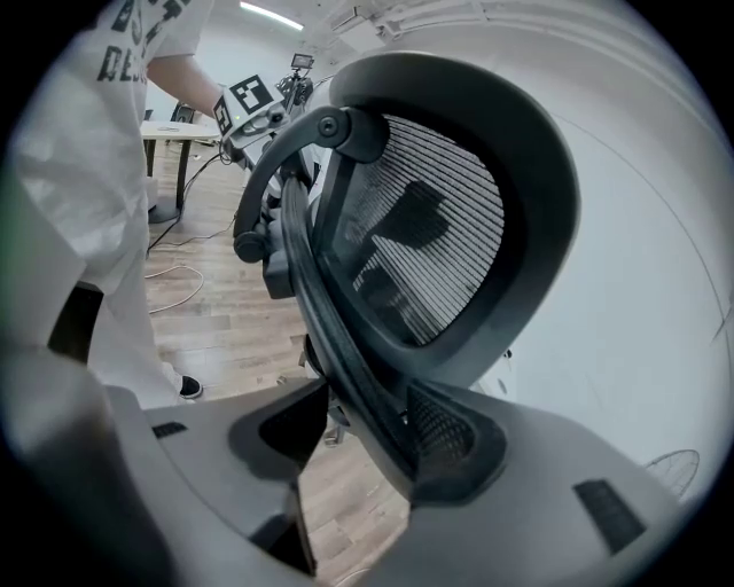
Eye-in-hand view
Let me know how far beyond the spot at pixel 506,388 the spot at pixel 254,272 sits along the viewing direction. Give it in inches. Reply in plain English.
The spot at pixel 254,272 sits 26.6 inches further back.
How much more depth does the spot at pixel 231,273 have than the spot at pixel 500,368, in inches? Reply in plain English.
It's 17.9 inches deeper.
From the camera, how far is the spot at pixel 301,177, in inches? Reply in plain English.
10.2 inches from the camera.
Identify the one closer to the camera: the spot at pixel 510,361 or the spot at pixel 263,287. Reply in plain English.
The spot at pixel 510,361 is nearer the lens.
